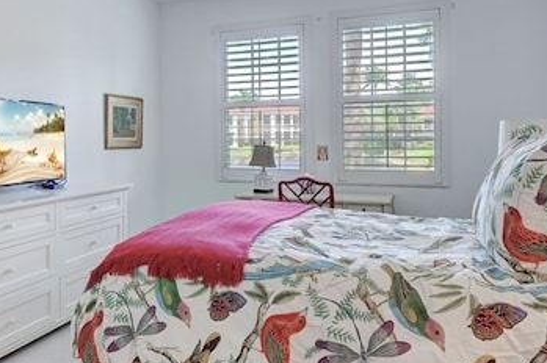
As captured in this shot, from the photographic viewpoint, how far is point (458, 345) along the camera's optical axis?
1742 millimetres

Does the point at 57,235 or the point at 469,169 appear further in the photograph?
the point at 469,169

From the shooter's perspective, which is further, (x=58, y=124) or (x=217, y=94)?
(x=217, y=94)

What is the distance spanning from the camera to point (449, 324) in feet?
5.76

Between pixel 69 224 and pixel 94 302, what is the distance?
1196mm

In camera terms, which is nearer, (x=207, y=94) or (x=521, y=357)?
(x=521, y=357)

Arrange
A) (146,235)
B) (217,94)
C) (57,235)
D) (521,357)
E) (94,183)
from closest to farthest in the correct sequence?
1. (521,357)
2. (146,235)
3. (57,235)
4. (94,183)
5. (217,94)

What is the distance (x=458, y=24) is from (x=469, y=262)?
2949 mm

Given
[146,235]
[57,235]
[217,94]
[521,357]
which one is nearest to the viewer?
[521,357]

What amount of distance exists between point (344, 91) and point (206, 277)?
312 cm

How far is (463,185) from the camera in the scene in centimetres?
445

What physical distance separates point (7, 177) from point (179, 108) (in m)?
2.47

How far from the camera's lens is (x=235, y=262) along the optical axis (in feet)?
6.36

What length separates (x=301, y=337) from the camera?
1837 millimetres

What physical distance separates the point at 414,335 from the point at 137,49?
12.6 ft

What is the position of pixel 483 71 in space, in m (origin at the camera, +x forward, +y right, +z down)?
(4.34, 1.67, -0.91)

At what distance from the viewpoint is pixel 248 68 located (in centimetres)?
492

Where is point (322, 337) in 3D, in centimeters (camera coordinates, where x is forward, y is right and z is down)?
(182, 16, 53)

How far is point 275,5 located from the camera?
4.76 m

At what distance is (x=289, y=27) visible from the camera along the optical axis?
4736 millimetres

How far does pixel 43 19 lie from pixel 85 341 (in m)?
2.54

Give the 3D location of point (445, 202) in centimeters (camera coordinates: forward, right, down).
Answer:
(450, 140, 16)

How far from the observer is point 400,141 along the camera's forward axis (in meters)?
4.58
